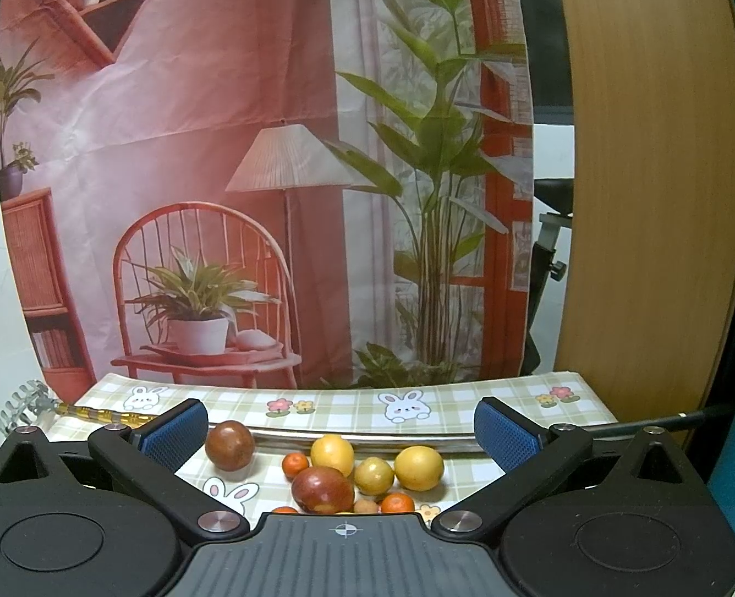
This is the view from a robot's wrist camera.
the smaller yellow-green fruit at pixel (375, 474) camera distance:
44.3 cm.
camera-to-separate brown fruit at pixel (230, 445) distance:
47.8 cm.
lens-to-printed room backdrop at pixel (250, 141) distance:
72.1 cm.
the spot at (229, 473) or the spot at (416, 225) nearer camera:
The spot at (229, 473).
depth offset the spot at (135, 138) relative to the spot at (346, 489):
28.3 cm.
viewer distance to the spot at (83, 170):
70.4 cm.
